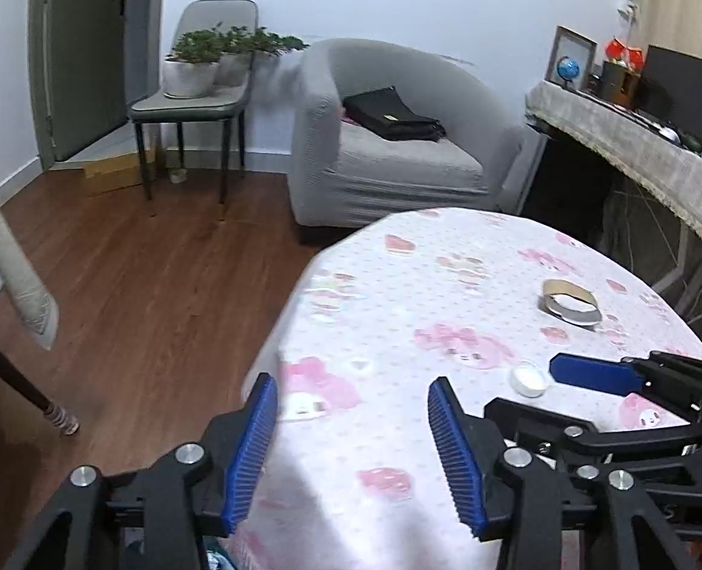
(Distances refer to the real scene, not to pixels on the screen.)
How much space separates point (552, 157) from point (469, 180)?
1.917 feet

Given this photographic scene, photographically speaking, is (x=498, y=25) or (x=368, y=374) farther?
(x=498, y=25)

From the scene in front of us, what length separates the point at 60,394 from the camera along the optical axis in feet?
2.170

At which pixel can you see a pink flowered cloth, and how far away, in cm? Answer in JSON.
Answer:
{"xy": [414, 311], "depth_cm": 28.6}

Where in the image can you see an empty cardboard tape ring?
(570, 301)

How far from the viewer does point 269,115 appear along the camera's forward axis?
1523 millimetres

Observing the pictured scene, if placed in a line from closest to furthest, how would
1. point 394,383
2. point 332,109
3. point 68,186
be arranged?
1. point 394,383
2. point 332,109
3. point 68,186

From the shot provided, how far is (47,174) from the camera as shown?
5.028ft

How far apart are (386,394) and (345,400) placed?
2.6 cm

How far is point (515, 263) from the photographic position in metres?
0.369

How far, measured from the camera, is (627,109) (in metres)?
1.245

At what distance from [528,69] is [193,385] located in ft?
5.932

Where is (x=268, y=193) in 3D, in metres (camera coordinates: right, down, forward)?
(-0.346, -0.387, 1.513)

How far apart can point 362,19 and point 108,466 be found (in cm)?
171.5

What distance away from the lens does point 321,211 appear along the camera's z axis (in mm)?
1128

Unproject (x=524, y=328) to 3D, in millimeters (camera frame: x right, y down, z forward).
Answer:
(147, 37, 289)

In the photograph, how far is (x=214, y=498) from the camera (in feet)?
0.218

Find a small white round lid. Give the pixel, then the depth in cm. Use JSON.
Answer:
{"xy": [529, 380], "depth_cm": 23.7}

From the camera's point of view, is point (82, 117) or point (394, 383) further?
point (82, 117)

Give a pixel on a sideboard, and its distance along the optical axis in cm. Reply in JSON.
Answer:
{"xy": [656, 153], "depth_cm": 78.1}

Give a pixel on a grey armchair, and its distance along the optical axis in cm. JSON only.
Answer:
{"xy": [390, 141], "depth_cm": 113.4}

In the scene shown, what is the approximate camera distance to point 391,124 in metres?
1.136
